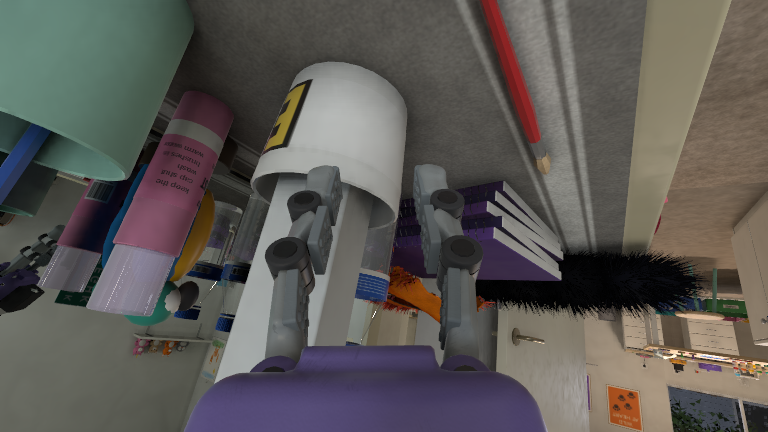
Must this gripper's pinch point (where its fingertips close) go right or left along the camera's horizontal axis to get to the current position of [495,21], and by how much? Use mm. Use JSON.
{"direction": "right", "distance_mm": 58}

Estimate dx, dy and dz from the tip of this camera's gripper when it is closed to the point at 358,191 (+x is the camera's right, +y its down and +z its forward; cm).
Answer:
(-1.4, -0.9, 7.5)

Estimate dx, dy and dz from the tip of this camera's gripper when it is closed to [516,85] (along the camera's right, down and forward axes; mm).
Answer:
(83, -72, 54)

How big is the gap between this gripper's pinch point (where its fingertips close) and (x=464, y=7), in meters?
0.11

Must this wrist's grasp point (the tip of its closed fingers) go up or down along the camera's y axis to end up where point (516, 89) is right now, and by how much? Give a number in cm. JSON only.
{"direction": "up", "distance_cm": 7.0}

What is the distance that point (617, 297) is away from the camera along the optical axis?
443mm

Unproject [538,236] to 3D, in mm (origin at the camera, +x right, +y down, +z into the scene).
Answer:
(186, 25, 366)

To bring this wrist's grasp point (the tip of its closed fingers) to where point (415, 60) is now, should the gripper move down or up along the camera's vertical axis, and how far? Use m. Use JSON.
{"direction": "up", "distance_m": 0.091}

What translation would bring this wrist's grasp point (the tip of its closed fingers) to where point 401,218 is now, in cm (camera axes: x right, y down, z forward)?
(2.6, 1.0, 26.1)

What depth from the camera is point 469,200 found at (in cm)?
32.4

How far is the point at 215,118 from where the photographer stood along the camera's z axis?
0.26 m

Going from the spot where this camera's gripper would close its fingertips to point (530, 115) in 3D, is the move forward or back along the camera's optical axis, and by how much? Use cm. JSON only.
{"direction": "forward", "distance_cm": 7.6}

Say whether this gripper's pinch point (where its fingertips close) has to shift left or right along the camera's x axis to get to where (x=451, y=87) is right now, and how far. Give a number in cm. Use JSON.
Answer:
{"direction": "right", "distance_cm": 4.9}

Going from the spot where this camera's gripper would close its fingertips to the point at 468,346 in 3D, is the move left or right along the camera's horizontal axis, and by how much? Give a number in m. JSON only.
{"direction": "right", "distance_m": 0.024}

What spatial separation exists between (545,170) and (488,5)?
0.528 ft

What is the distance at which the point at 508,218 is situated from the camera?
32.3 centimetres

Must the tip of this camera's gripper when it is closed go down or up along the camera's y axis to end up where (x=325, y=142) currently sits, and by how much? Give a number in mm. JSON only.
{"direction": "up", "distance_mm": 35}

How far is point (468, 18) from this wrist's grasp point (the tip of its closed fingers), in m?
0.11
